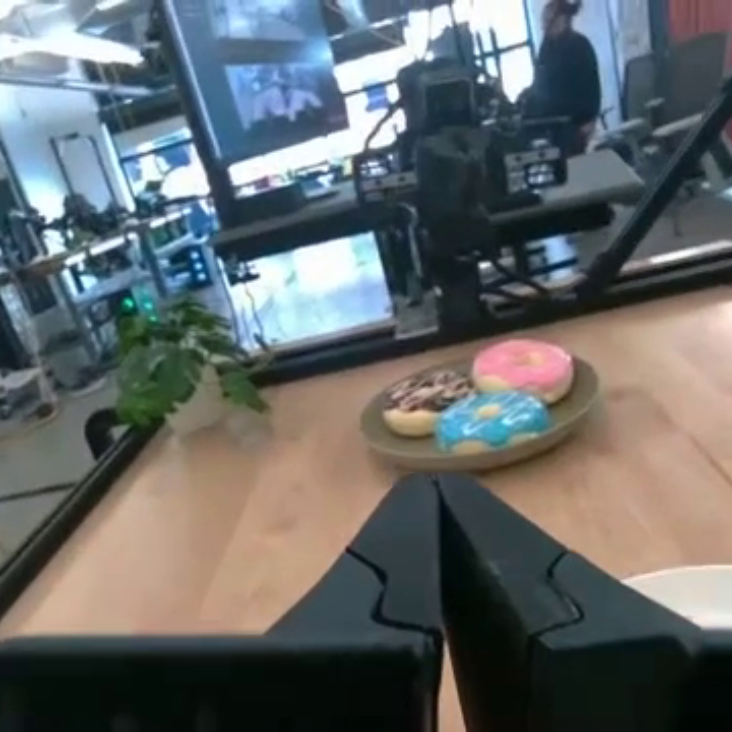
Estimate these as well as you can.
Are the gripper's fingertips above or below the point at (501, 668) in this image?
The gripper's fingertips appear above the point at (501, 668) in the image.
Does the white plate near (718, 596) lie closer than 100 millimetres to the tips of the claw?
No
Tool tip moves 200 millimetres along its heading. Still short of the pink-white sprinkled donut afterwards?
Yes
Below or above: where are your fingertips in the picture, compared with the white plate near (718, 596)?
The fingertips appear above the white plate near (718, 596) in the picture.
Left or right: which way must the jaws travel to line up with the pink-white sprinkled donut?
Horizontally, the pink-white sprinkled donut is offset from the gripper to the right.
